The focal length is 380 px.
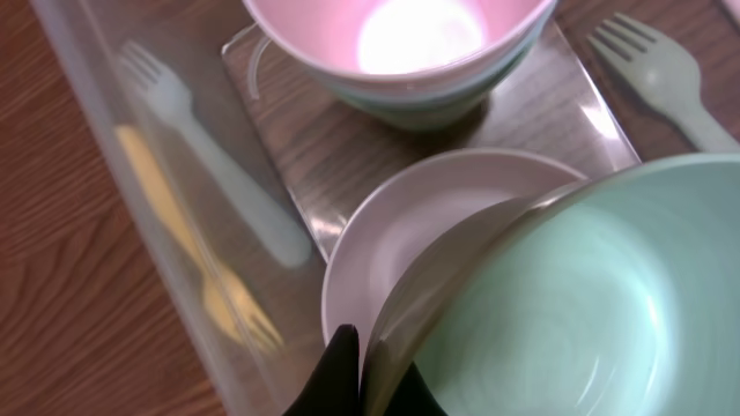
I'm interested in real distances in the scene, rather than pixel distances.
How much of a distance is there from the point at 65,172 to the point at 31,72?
70 mm

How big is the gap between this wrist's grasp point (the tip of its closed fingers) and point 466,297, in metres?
0.030

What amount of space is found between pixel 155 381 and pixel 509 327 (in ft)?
0.731

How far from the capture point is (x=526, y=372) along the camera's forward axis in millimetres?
105

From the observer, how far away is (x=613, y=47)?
0.172m

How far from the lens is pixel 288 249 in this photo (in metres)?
0.206

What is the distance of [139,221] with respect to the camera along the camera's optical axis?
8.95 inches

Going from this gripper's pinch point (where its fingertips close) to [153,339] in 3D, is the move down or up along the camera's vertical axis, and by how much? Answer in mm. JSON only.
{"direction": "down", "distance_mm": 46}

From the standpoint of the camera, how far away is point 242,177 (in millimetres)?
210

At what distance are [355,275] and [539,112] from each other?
0.395 ft

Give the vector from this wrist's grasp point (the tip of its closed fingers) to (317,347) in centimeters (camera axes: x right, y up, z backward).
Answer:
(-2.9, -4.3, -11.2)

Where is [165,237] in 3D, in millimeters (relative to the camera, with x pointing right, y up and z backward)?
(-123, -17, -224)

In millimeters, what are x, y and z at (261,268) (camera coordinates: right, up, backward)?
(-62, -34, -212)

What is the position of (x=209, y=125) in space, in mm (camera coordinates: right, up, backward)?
(-93, 48, -216)

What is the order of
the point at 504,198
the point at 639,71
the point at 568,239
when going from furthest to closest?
the point at 639,71 → the point at 504,198 → the point at 568,239

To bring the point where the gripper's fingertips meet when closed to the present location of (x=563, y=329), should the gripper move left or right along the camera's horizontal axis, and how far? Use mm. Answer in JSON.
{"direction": "right", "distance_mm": 55}

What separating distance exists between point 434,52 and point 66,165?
0.237 m

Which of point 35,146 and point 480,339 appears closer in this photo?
point 480,339

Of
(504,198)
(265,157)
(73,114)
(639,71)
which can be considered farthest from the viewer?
(73,114)

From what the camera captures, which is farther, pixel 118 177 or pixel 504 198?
pixel 118 177

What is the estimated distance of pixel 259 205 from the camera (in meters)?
0.209

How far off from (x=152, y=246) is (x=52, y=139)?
0.100 m

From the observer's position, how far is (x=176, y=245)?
223 millimetres

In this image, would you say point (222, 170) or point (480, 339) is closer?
point (480, 339)

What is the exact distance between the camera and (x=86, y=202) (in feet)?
0.769

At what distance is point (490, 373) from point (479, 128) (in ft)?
0.399

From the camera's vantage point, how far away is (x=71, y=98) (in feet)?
0.772
